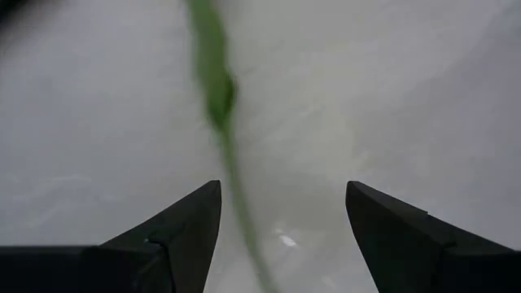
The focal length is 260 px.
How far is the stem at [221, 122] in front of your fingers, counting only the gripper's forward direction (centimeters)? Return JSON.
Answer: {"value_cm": 7.0}
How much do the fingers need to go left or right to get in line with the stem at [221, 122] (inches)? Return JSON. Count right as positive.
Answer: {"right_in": -1.4}
